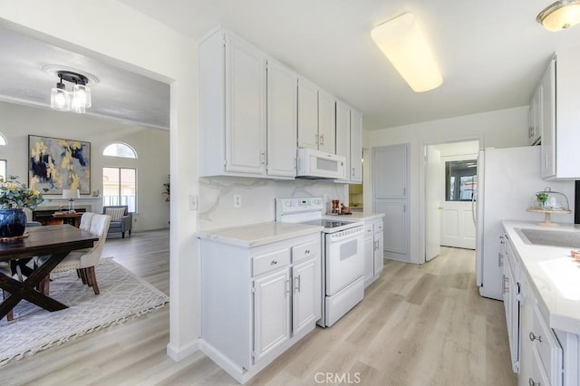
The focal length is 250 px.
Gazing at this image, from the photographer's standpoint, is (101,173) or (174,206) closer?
(174,206)

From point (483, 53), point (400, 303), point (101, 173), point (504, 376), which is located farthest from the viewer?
point (101, 173)

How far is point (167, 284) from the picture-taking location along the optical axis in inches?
127

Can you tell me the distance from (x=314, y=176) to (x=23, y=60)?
314cm

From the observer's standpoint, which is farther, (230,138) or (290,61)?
(290,61)

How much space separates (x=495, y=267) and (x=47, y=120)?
29.9 ft

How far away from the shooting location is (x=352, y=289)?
2.55m

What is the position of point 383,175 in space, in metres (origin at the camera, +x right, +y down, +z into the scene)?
(1.70, -0.32, 4.52)

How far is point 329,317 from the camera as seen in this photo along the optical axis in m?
2.22

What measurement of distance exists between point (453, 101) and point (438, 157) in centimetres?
175

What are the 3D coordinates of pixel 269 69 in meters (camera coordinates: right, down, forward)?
(-0.18, -1.07, 2.15)

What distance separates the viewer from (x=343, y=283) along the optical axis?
2.39 meters

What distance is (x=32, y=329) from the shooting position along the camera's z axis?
87.1 inches

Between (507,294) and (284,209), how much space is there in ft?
6.74

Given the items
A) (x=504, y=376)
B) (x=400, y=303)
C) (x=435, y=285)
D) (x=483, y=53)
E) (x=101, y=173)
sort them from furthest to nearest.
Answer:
(x=101, y=173)
(x=435, y=285)
(x=400, y=303)
(x=483, y=53)
(x=504, y=376)

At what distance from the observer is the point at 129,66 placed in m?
1.63

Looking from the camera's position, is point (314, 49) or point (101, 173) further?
point (101, 173)

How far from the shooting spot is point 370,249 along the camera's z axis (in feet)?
10.3

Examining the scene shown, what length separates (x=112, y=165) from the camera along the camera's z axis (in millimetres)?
7004

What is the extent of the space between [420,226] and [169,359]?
387cm

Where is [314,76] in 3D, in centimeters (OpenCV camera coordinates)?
(25, -120, 256)

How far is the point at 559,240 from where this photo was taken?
2150 millimetres

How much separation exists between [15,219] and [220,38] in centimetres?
279
